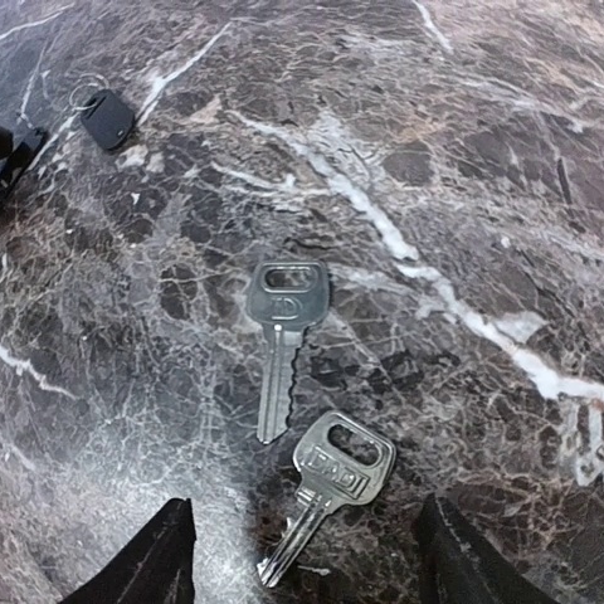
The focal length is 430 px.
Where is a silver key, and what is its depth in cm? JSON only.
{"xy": [287, 296], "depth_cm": 12.3}
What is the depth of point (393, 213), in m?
0.124
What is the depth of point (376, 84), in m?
0.140
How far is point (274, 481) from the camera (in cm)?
11.0
